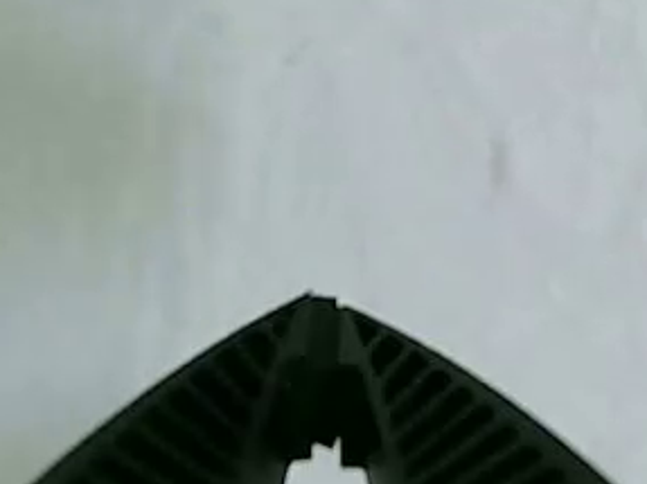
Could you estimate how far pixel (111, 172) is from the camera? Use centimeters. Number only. 19.4
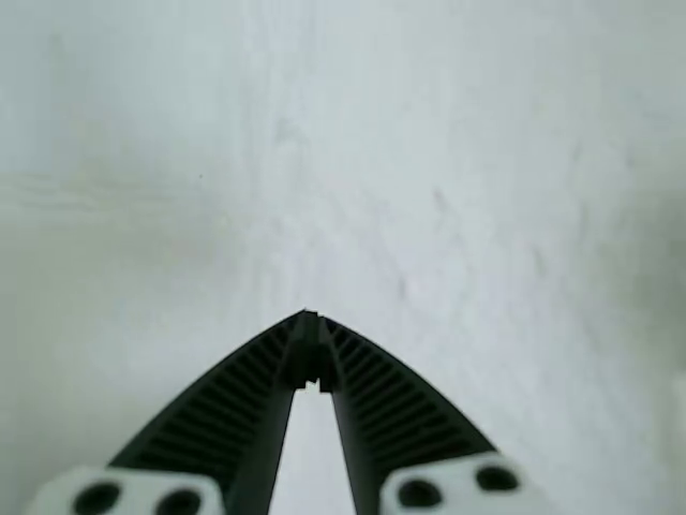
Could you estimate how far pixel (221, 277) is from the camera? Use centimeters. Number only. 20.7
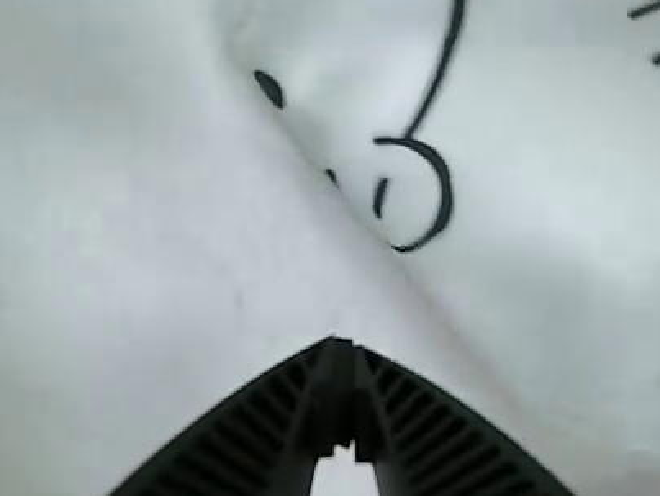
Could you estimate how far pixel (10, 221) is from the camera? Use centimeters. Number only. 18.7
